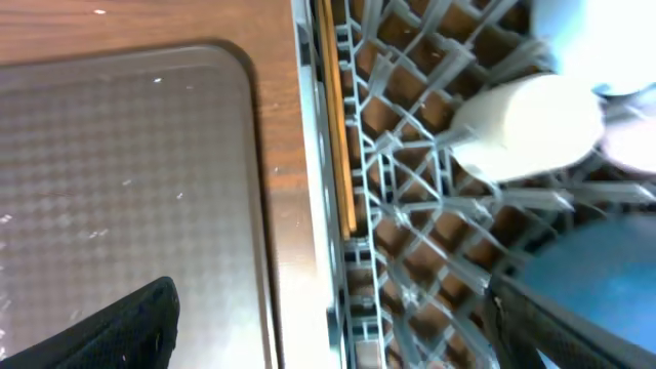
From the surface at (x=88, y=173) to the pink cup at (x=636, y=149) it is 483 mm.
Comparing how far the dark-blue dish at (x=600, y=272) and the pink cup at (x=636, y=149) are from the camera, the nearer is the dark-blue dish.
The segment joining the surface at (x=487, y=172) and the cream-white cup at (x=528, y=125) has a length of 71 mm.
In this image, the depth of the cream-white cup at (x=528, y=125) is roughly 206 mm.
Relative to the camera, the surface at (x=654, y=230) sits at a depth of 210 mm.
